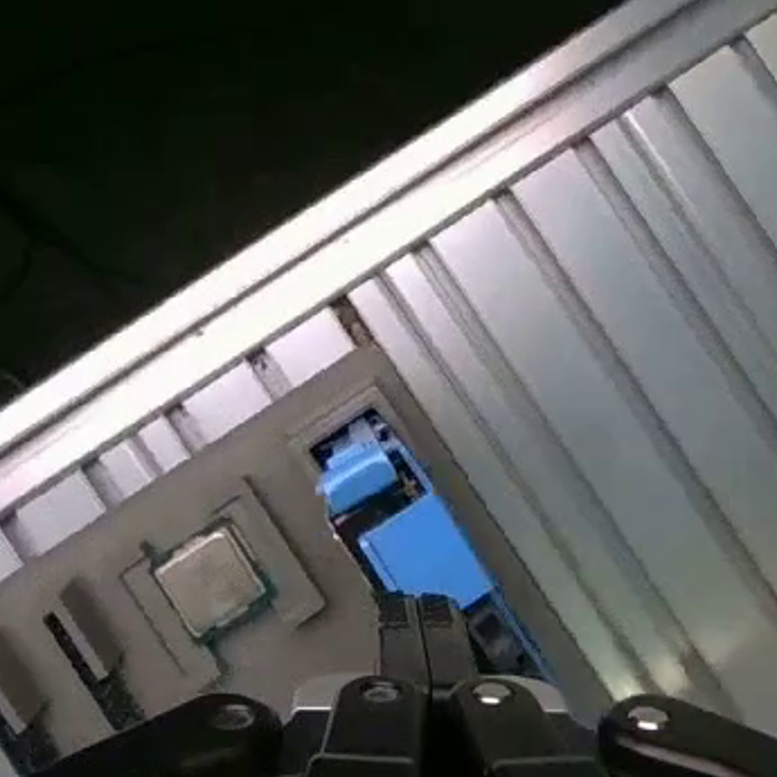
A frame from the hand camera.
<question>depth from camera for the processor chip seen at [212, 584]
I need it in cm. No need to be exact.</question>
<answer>33</answer>
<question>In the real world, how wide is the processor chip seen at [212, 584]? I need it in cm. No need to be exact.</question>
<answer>3</answer>
